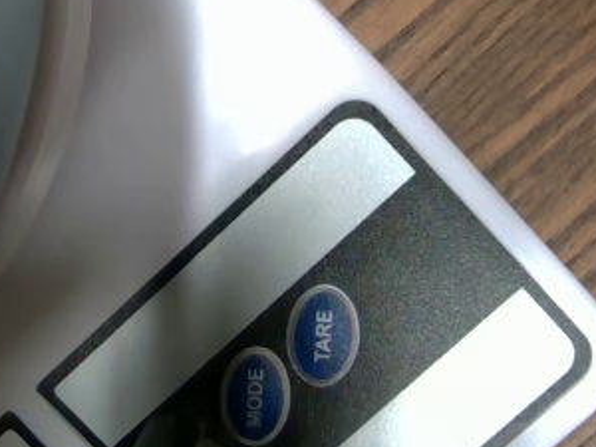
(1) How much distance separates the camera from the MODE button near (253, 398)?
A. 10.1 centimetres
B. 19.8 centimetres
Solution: A
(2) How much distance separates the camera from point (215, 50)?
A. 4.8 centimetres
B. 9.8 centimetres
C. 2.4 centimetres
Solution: B
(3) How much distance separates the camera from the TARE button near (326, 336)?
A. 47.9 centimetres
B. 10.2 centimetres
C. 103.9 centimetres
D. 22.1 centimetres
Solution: B
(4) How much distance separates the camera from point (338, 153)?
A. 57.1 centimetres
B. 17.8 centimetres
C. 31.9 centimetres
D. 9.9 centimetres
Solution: D
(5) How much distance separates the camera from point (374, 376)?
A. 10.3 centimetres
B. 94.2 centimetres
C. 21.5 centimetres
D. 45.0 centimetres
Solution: A
